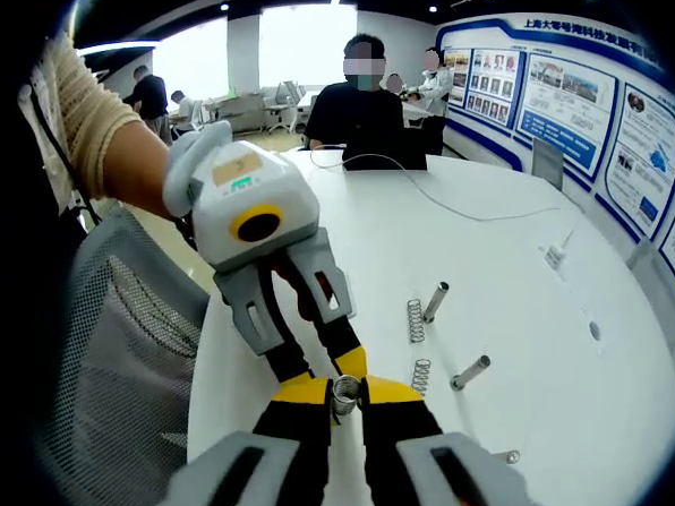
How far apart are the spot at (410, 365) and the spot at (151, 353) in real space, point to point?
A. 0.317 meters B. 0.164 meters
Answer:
A.
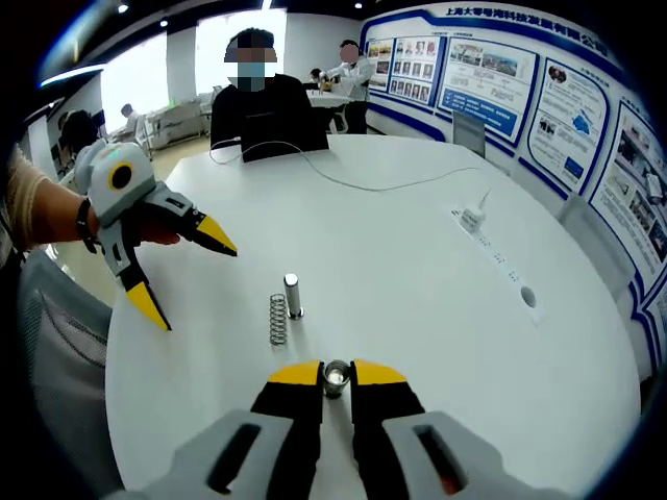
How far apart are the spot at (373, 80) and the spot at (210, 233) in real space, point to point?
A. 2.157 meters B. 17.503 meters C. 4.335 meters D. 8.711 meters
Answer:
C.
